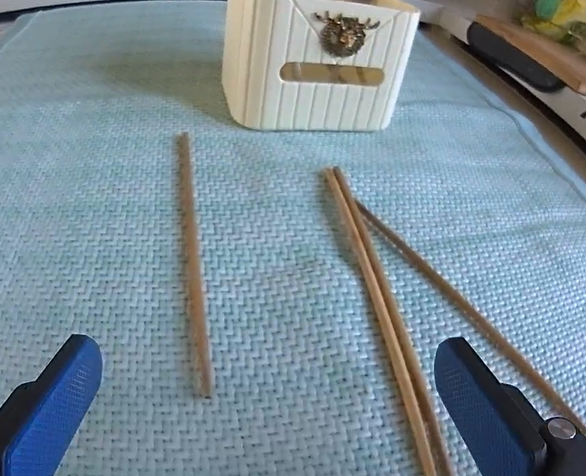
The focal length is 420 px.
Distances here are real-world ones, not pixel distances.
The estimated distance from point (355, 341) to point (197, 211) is 0.14m.
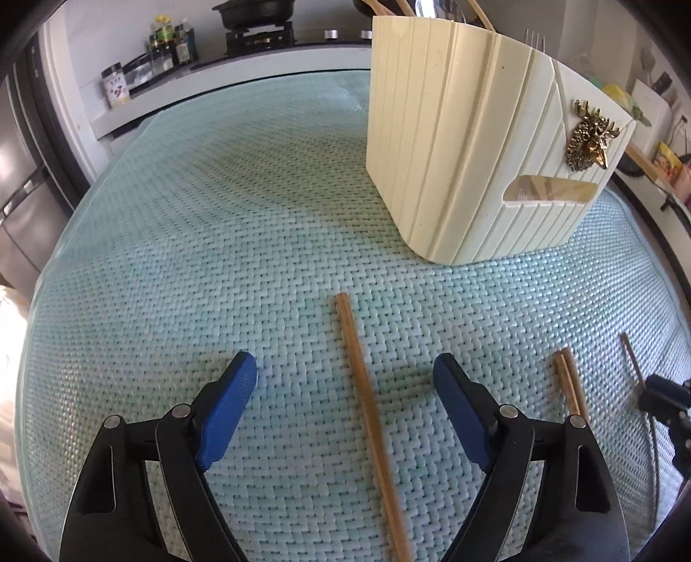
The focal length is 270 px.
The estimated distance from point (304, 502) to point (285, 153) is 0.25m.
